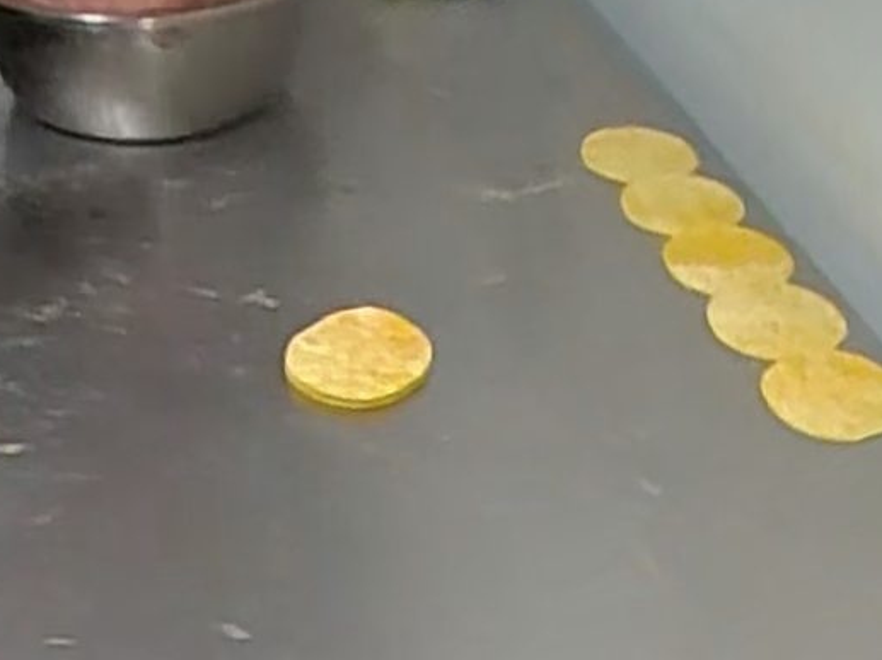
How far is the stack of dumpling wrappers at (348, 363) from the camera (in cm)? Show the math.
Endpoints: (282, 357), (432, 357)
Actual span ~ 9.1 cm
Apparent span = 432 - 282 = 150 px
Focal length ~ 1350 px
Distance = focal length * actual span / apparent span = 1350 * 9.1 / 150 = 81.9 cm
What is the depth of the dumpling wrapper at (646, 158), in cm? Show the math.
Endpoints: (582, 162), (691, 144)
Actual span ~ 8.4 cm
Apparent span = sqrt((691 - 582)**2 + (162 - 144)**2) = 110 px
Distance = focal length * actual span / apparent span = 1350 * 8.4 / 110 = 103.1 cm
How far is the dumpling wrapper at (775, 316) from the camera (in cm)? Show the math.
Endpoints: (706, 320), (846, 323)
Actual span ~ 9.0 cm
Apparent span = sqrt((846 - 706)**2 + (323 - 320)**2) = 140 px
Distance = focal length * actual span / apparent span = 1350 * 9.0 / 140 = 86.8 cm
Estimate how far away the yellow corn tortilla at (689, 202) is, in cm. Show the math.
Endpoints: (625, 217), (740, 196)
Actual span ~ 8.5 cm
Apparent span = sqrt((740 - 625)**2 + (217 - 196)**2) = 117 px
Distance = focal length * actual span / apparent span = 1350 * 8.5 / 117 = 98.1 cm
